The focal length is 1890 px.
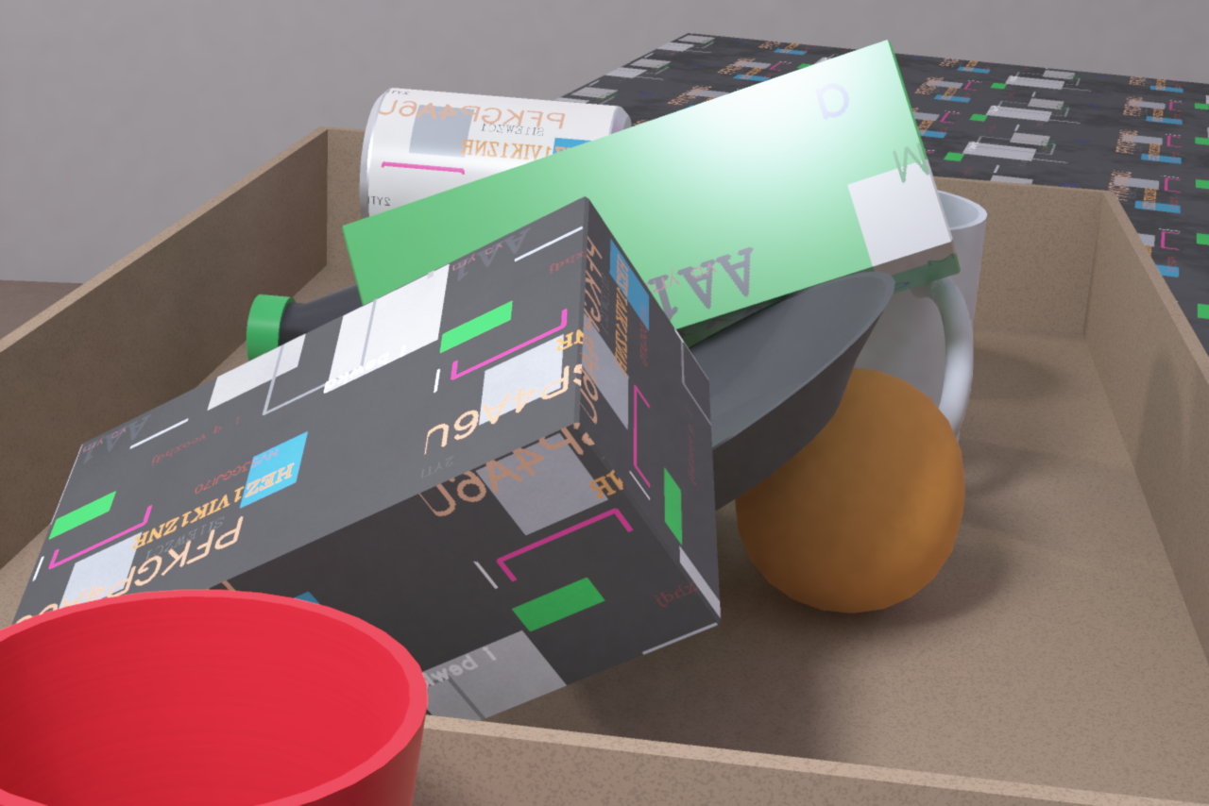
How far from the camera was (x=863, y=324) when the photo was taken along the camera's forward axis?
561 millimetres

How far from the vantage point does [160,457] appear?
0.479m

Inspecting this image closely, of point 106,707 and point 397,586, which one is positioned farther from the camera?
point 397,586

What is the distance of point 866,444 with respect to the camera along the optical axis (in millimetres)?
580

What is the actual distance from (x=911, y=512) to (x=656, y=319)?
0.145 metres

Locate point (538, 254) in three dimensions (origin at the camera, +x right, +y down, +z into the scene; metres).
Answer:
(-0.016, -0.036, 0.453)

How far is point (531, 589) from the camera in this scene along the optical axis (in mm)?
415

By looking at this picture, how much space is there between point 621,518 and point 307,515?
71 mm

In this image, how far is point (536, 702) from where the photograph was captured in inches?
21.72

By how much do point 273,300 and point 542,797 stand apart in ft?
1.355

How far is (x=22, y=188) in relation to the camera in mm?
3029

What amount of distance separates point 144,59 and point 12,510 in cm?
247.5

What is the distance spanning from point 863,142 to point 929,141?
2.744 feet

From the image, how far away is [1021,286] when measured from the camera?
37.21 inches

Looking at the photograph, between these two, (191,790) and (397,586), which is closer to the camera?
(191,790)

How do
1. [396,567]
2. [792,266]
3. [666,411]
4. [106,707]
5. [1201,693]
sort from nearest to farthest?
[106,707] → [396,567] → [666,411] → [1201,693] → [792,266]

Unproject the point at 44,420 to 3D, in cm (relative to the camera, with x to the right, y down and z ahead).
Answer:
(-19.0, 0.6, 64.1)

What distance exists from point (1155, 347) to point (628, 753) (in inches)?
16.86

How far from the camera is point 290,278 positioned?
3.030ft

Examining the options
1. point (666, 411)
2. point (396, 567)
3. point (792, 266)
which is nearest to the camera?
point (396, 567)

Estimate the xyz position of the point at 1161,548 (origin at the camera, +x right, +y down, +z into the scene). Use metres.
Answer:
(0.203, 0.053, 0.689)

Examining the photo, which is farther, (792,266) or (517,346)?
(792,266)

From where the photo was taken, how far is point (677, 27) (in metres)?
2.991
